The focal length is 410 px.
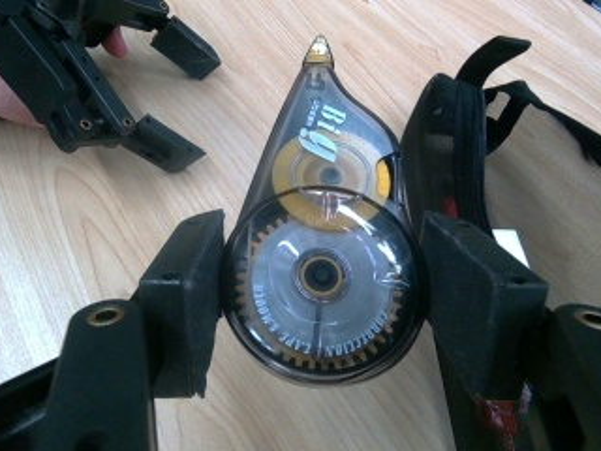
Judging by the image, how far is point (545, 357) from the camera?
0.068 metres

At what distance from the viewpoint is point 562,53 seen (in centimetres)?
35.0

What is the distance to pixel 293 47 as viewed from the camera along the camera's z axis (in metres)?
0.307

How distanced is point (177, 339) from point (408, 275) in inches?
1.88

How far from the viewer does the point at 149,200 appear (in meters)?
0.225

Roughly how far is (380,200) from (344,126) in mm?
19

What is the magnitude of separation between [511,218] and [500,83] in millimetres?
126

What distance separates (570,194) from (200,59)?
0.838 feet

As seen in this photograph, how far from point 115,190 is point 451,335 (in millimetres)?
200

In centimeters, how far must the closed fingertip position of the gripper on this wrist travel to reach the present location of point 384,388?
11.1

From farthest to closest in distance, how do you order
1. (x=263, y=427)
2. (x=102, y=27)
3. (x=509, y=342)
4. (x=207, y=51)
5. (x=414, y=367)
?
(x=207, y=51) > (x=102, y=27) > (x=414, y=367) > (x=263, y=427) > (x=509, y=342)

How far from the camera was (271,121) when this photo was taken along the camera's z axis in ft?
0.876

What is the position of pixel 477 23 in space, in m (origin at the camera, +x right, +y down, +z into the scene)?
(0.152, -0.174, 0.356)

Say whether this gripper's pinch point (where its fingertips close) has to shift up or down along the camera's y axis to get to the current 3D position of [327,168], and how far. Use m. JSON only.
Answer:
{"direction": "up", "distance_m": 0.021}

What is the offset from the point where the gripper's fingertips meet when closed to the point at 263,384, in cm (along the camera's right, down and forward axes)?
(-2.0, 6.4, 7.3)

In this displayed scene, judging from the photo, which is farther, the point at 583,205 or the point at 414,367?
the point at 583,205

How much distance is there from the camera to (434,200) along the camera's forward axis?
7.27 inches

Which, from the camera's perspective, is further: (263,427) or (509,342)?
(263,427)

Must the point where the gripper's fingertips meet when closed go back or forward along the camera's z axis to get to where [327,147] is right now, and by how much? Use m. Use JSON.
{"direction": "back", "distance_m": 0.018}

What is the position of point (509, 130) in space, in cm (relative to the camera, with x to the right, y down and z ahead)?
(12.1, -5.5, 24.2)

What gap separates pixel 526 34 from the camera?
0.357m

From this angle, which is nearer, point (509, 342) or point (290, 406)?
point (509, 342)

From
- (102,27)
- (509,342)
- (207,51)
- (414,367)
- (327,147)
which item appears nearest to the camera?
(509,342)

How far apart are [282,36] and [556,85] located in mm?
218

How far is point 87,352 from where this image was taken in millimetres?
56

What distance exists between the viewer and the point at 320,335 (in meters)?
0.082

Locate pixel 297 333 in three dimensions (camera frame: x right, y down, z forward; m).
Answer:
(-0.001, 0.022, 0.082)
